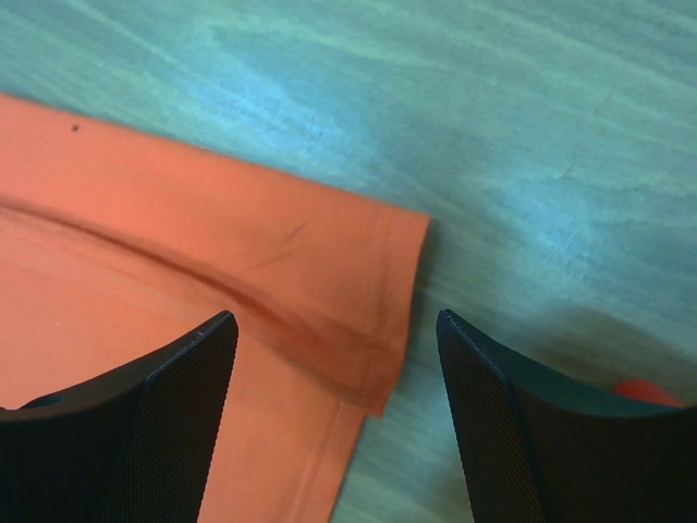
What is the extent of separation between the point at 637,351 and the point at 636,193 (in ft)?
0.20

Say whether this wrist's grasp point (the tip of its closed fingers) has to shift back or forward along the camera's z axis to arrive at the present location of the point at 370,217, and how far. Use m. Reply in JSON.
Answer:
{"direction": "forward", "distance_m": 0.021}

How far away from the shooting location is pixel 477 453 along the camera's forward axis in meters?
0.11

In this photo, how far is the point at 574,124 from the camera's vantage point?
157 mm

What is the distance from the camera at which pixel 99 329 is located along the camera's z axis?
0.21 metres

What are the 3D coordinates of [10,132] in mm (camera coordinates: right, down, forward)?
(-162, -62, 201)

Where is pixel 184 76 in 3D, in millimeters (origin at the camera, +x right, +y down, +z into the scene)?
(-73, -82, 186)

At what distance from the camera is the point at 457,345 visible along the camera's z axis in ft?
0.41

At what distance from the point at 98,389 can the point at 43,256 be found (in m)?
0.17

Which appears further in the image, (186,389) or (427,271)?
(427,271)

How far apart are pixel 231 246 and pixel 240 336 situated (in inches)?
1.62

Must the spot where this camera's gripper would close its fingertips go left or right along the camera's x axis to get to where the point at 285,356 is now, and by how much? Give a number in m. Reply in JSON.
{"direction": "left", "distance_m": 0.023}

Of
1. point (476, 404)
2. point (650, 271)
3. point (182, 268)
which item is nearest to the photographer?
point (476, 404)

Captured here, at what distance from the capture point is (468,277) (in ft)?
0.57

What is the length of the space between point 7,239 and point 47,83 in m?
0.08

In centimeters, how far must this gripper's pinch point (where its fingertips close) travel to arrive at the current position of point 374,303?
3.1

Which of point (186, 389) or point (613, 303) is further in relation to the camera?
point (613, 303)

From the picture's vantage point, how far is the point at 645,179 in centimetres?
15.5

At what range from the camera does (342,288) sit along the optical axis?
0.18 m

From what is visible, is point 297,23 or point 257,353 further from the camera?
point 257,353

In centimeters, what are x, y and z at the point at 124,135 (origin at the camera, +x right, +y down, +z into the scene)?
(-10.1, -5.7, 18.8)

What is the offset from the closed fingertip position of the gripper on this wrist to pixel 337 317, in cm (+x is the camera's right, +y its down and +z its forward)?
(0.0, 0.3, 3.3)

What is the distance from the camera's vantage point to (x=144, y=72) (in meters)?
0.19

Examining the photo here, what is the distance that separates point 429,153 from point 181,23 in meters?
0.12

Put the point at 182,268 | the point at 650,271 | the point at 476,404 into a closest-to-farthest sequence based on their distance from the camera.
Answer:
the point at 476,404 → the point at 650,271 → the point at 182,268

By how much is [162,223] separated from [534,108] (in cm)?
16.3

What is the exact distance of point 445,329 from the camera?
141 mm
